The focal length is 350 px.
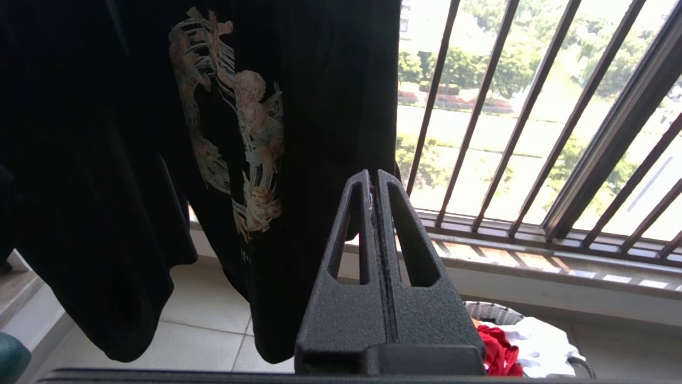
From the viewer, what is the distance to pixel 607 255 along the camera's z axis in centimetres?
115.5

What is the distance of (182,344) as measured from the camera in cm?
116.5

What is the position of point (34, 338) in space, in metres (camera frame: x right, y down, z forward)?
(-0.941, 0.442, 1.066)

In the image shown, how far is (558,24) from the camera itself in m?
0.770

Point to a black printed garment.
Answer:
[223, 134]

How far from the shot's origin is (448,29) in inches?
31.38

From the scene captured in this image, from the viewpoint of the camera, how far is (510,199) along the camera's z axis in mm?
1140

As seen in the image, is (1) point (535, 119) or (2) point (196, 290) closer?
(1) point (535, 119)

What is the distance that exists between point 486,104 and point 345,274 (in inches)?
29.18

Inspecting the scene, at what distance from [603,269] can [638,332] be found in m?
0.360

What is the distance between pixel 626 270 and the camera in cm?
115.6

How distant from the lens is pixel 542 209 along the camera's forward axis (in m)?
1.175

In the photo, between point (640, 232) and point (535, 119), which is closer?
point (535, 119)

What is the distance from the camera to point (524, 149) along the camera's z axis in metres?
1.004

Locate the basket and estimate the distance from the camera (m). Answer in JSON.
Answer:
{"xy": [493, 313], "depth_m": 0.961}

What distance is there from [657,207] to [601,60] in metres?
0.558

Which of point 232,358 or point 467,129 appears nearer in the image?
point 467,129

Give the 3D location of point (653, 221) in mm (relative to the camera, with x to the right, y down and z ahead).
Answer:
(981, 81, 1066)

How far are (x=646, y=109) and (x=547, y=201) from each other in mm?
372
